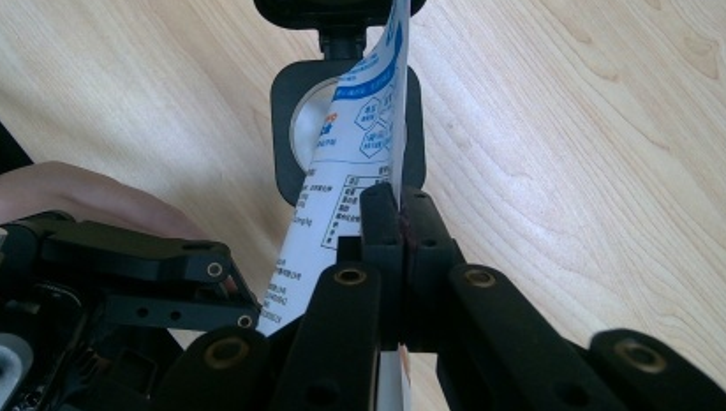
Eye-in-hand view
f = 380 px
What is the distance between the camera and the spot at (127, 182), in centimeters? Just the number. 25.9
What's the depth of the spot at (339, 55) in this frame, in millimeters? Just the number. 184
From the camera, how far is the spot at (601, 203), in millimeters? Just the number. 278
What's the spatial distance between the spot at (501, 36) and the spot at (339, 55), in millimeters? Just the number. 149
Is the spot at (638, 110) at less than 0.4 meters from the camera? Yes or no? Yes.
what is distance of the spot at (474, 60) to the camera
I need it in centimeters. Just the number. 27.1
